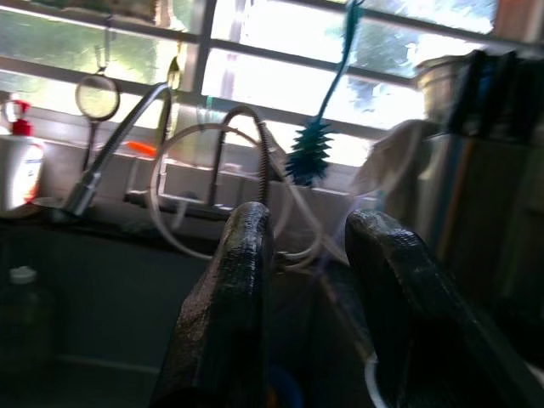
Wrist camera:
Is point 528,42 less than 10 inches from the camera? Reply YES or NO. NO.
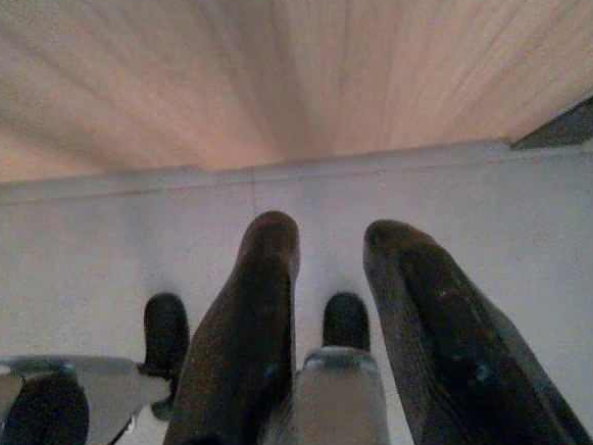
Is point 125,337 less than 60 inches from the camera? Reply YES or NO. YES.
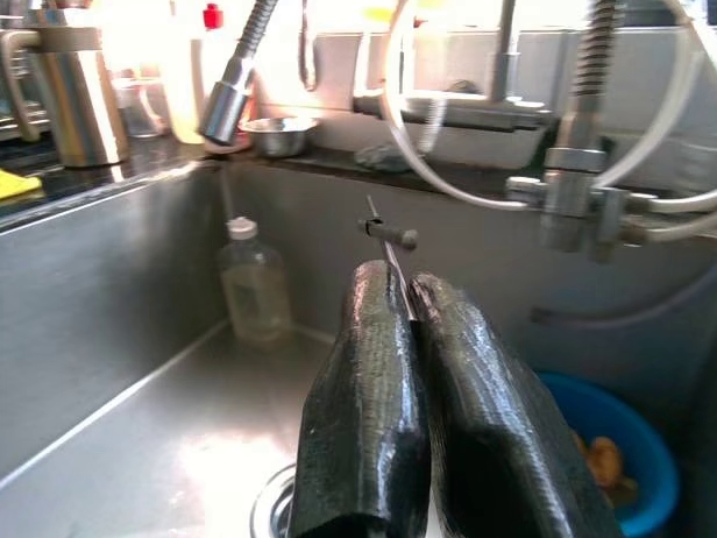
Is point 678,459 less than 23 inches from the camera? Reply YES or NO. YES.
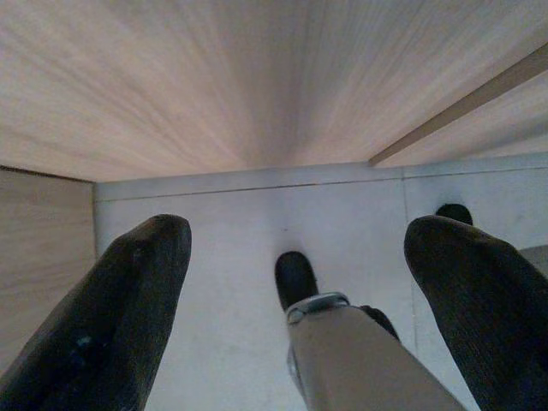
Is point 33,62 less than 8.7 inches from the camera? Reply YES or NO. YES.
